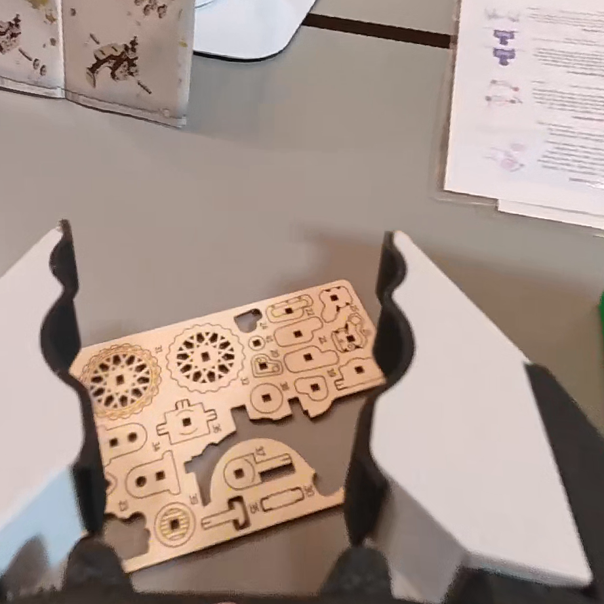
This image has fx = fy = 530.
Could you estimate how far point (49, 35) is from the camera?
Its depth is about 304 mm.

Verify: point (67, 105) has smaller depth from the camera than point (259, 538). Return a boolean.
False

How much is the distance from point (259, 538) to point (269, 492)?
Roughly 15 mm.

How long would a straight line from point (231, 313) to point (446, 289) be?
About 139 mm.

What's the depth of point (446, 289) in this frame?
I'd estimate 110 mm.

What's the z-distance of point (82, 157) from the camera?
That's 292 mm.

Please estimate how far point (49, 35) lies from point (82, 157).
They're about 88 mm apart.

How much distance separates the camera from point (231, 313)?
Roughly 235 mm from the viewpoint.

